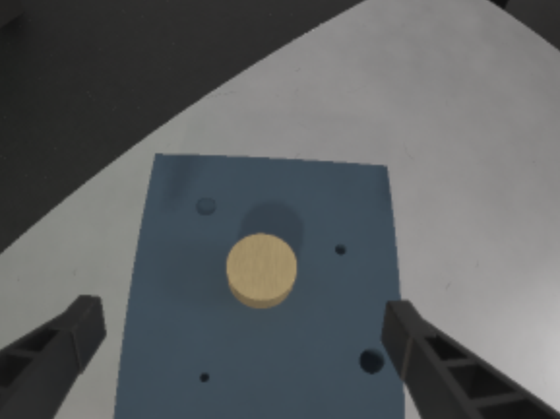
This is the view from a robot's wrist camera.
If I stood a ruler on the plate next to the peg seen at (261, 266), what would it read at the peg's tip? 0.016 meters
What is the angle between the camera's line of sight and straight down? 28°
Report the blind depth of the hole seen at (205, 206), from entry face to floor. 0.003 meters
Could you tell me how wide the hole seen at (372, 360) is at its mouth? 0.014 meters
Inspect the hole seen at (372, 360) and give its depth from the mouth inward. 0.015 meters
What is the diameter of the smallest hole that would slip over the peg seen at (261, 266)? 0.035 meters
